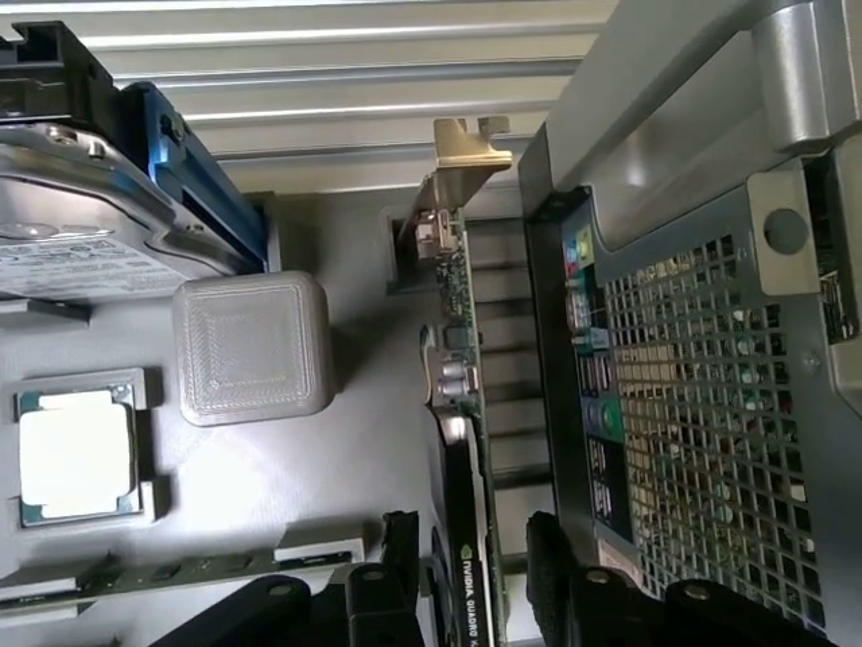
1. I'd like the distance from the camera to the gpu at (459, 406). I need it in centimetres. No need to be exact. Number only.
18
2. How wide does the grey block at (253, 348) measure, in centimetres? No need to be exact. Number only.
3
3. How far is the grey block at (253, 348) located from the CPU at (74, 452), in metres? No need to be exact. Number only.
0.17
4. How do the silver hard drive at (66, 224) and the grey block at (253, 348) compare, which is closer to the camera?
grey block
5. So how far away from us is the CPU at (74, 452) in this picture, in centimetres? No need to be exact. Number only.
22
